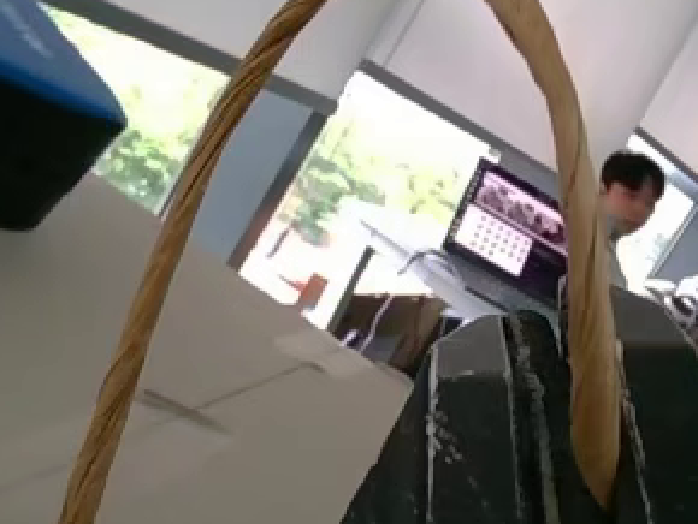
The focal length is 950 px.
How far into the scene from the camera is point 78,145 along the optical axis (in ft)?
2.038

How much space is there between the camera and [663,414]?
6.5 centimetres

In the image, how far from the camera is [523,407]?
70mm

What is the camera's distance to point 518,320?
8.2 cm

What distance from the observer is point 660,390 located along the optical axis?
67 mm

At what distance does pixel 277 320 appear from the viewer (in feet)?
2.634
